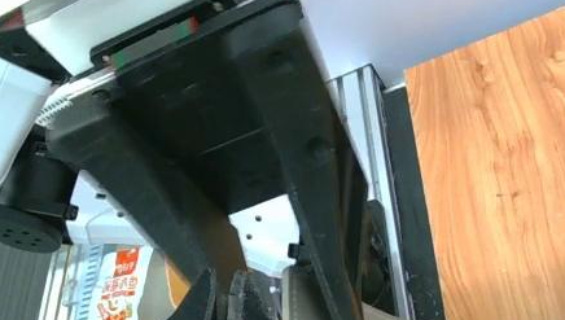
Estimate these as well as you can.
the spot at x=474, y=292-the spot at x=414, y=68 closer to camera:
spot at x=474, y=292
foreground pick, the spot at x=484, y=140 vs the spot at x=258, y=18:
spot at x=258, y=18
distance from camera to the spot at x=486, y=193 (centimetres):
57.6
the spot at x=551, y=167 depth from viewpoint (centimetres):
55.6
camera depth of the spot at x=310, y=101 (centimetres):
16.9
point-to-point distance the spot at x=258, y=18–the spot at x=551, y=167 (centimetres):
47.9
